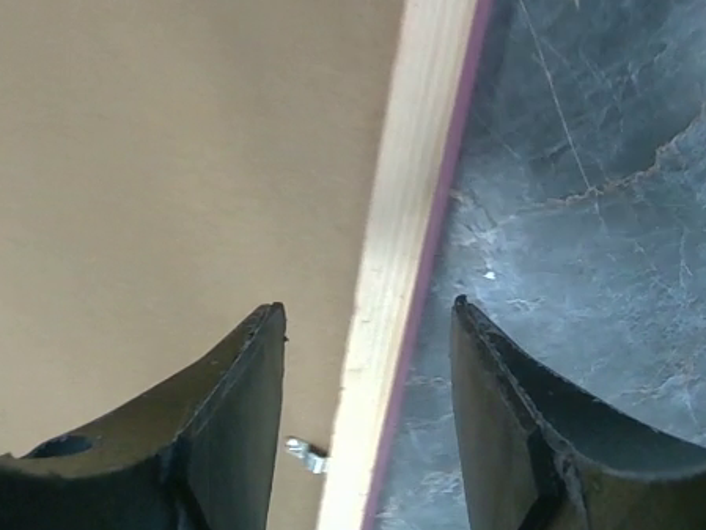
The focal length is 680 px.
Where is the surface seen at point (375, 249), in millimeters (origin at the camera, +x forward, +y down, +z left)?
(197, -5, -7)

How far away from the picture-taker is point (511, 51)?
0.158 m

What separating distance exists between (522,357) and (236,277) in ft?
0.435

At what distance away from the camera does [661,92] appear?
0.149m

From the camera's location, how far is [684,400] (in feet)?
0.598

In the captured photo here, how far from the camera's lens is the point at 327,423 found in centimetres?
23.6

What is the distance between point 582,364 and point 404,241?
2.38 inches

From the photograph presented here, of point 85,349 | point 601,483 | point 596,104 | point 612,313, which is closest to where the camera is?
point 601,483

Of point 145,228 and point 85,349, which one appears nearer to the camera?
point 145,228

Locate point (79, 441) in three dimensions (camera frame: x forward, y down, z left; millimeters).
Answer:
(77, 19, 30)

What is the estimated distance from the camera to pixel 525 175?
6.70 inches

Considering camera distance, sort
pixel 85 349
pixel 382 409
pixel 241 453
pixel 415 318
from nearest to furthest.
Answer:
pixel 241 453 < pixel 415 318 < pixel 382 409 < pixel 85 349

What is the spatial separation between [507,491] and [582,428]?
0.012 m

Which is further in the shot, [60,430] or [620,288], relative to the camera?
[60,430]

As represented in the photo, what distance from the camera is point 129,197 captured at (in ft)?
0.737

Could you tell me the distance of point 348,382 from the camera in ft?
0.736

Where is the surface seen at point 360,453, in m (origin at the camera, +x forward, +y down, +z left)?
(0.235, 0.065, -0.003)

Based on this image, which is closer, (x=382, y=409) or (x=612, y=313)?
(x=612, y=313)

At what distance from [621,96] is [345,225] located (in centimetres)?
8.3

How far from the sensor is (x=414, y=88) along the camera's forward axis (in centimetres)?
17.0

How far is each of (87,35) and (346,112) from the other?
0.085 metres

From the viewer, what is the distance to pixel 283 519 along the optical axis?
0.878ft

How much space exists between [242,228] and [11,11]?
0.097m
